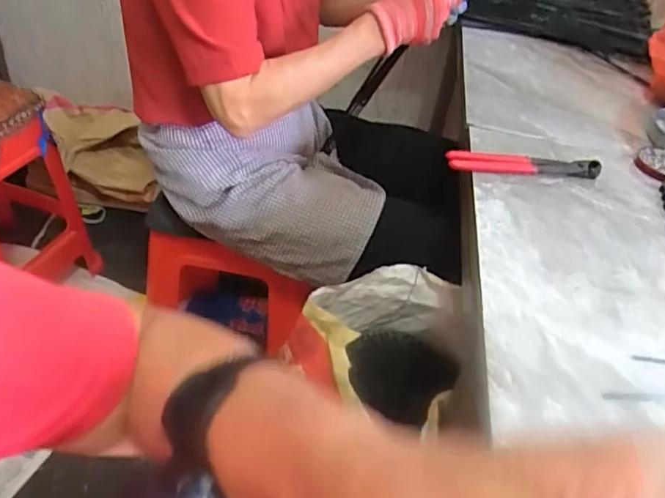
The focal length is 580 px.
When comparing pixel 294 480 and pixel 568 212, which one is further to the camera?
pixel 568 212

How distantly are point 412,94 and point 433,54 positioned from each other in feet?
0.608

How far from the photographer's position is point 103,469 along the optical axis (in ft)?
3.919

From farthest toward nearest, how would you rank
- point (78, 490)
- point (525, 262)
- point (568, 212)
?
1. point (78, 490)
2. point (568, 212)
3. point (525, 262)

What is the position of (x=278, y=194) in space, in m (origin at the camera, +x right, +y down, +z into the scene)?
(-0.086, -0.086, 0.916)

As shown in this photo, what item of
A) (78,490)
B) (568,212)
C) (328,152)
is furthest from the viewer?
(78,490)

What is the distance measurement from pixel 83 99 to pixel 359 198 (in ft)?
4.511

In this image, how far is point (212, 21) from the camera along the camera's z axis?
744 millimetres

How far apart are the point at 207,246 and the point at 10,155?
1.972 ft

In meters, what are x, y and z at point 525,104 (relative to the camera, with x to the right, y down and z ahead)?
(0.317, -0.239, 0.973)

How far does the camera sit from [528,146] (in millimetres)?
858

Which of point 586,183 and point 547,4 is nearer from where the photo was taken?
point 586,183

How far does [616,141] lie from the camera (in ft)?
2.906

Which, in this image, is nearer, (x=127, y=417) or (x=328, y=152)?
(x=127, y=417)

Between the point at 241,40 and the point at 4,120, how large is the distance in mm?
734

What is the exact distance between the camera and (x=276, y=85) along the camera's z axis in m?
0.786

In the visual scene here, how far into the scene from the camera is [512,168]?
2.538 feet

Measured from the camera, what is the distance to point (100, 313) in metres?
0.296

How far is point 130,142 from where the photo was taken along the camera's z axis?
1.772 meters

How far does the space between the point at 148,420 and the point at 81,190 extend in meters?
1.673

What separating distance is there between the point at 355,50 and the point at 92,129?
1210mm

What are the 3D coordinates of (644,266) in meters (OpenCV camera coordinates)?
(0.347, 0.020, 0.662)

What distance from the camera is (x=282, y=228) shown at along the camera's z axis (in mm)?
904
